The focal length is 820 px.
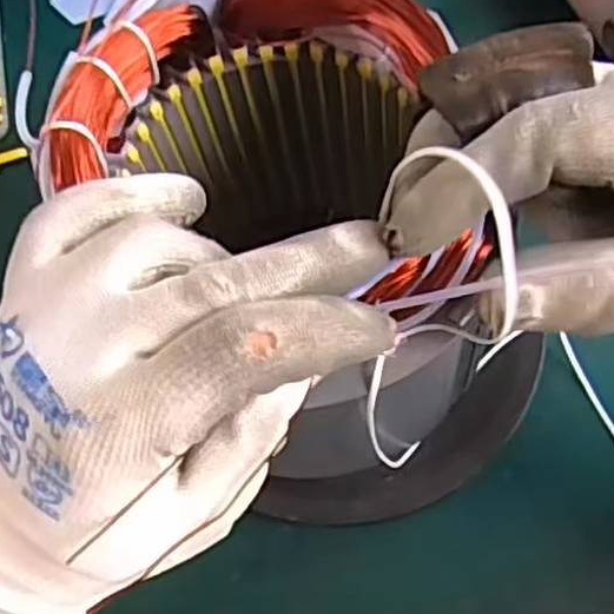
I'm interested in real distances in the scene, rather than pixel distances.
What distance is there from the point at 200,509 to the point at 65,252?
79mm

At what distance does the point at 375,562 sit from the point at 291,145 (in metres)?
0.187

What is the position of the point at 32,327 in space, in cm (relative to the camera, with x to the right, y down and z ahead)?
(-6.9, 0.6, 22.1)

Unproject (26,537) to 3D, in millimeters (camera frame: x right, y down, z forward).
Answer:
(-72, 61, 218)

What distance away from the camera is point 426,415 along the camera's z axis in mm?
346

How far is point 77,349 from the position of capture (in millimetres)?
210

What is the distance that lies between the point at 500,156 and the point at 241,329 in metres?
0.078

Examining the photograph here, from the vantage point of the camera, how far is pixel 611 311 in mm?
206

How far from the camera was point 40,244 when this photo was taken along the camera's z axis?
0.771 feet

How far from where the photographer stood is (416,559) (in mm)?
369

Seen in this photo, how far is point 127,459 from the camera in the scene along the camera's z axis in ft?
0.658

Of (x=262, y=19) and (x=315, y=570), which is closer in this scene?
(x=262, y=19)

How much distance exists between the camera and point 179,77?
0.303 meters

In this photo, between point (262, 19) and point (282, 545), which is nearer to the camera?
point (262, 19)

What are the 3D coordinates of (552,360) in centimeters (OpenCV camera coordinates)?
(11.9, 2.6, 38.7)

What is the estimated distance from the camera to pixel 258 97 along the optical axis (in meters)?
0.316

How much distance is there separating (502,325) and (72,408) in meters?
0.108

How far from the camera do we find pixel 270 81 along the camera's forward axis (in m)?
0.314

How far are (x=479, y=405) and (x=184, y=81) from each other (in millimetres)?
191

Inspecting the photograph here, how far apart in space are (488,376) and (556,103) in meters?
0.196
